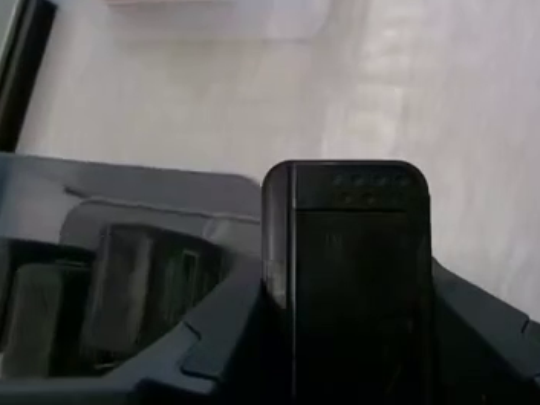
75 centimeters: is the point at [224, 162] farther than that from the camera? no
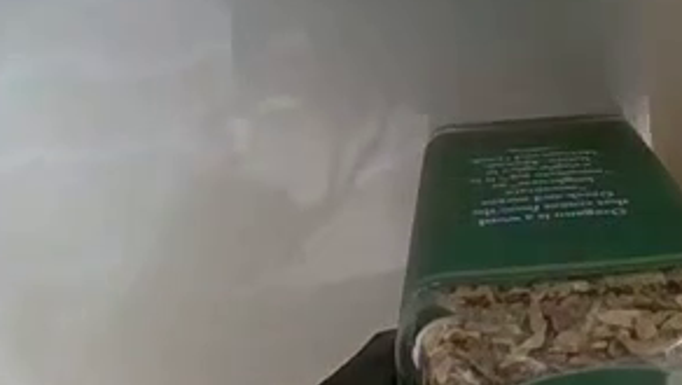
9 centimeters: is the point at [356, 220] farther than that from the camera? yes
